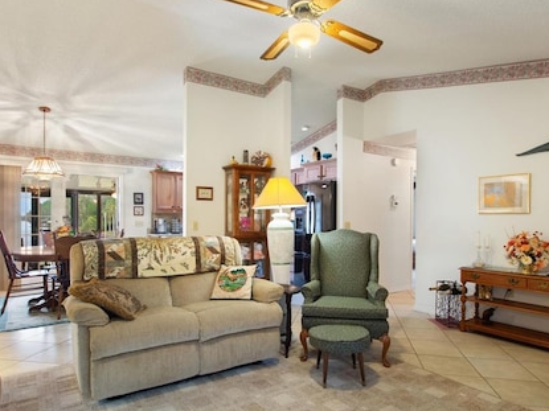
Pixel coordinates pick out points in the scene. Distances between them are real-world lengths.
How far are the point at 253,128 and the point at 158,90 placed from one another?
1274 mm

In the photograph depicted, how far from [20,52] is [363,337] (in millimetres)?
4003

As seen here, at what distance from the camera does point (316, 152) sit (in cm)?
599

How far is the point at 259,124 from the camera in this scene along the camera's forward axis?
4.65 meters

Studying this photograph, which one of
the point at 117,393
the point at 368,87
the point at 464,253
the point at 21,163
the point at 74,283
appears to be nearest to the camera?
the point at 117,393

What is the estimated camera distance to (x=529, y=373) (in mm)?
2692

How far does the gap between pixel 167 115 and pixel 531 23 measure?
4.48 meters

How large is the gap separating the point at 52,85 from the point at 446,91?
15.3 ft

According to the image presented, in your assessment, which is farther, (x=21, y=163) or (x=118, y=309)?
(x=21, y=163)

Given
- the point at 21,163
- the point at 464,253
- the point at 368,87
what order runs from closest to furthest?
the point at 464,253
the point at 368,87
the point at 21,163

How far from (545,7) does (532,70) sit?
1.20m

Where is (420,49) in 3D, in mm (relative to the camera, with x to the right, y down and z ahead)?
(1455, -1551, 3557)

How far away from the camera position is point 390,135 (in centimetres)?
475

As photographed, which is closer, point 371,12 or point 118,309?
point 118,309

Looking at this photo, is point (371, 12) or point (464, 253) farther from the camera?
point (464, 253)

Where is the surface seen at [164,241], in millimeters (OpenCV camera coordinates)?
(-976, 324, 3117)

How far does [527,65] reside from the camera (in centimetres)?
367

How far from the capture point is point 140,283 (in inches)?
114

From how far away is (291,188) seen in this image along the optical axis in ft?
11.0

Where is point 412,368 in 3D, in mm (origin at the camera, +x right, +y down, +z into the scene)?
(1124, 1333, 2782)

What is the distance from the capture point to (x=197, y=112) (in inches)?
164

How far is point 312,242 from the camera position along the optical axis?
3584mm

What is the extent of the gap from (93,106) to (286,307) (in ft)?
12.9
